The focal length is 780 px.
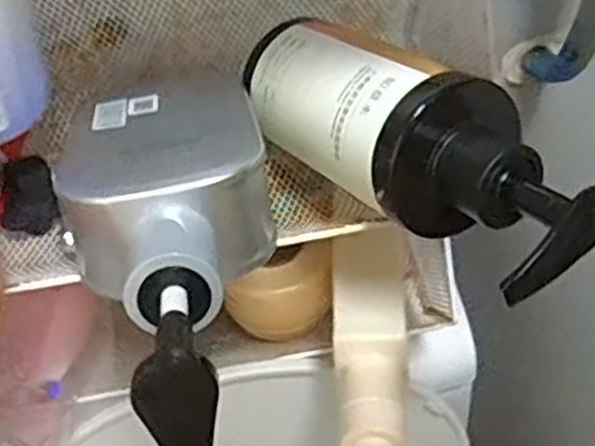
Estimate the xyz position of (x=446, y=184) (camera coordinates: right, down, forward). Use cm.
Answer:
(6.0, -1.6, 31.5)

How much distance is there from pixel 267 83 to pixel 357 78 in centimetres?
6.6

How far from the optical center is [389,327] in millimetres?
444

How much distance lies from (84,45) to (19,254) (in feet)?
0.391

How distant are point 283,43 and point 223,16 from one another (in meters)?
0.057

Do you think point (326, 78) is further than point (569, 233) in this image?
Yes

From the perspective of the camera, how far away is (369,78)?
333 millimetres

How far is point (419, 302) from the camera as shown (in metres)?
0.596

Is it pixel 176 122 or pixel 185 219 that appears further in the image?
pixel 176 122

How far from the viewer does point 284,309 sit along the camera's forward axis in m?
0.519

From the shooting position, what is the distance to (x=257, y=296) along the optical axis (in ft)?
1.689

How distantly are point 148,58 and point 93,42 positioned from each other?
0.034m

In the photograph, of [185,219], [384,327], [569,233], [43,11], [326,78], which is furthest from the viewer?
[384,327]

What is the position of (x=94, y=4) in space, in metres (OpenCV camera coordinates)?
(-0.107, -0.115, 0.406)

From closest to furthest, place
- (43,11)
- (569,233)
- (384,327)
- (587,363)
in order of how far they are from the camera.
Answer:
(569,233), (43,11), (384,327), (587,363)

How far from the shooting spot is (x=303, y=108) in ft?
1.187

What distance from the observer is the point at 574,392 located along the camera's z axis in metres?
1.050

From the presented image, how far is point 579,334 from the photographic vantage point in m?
1.012

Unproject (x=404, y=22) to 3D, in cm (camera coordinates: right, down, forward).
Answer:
(6.4, -11.9, 46.0)

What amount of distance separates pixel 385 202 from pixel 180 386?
0.426 ft

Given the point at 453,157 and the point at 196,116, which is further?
the point at 196,116

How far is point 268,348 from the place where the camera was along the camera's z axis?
56.3 cm

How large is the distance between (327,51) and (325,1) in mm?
82
